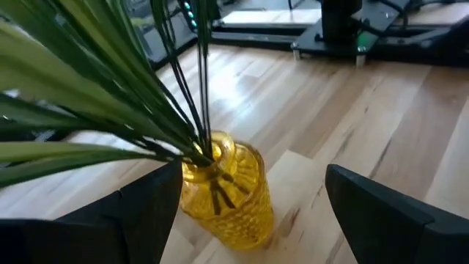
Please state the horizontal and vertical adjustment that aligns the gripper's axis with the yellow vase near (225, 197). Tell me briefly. Jog 17 mm left and 36 mm down.
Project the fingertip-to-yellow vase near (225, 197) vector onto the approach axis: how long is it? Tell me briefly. 34 mm ahead.
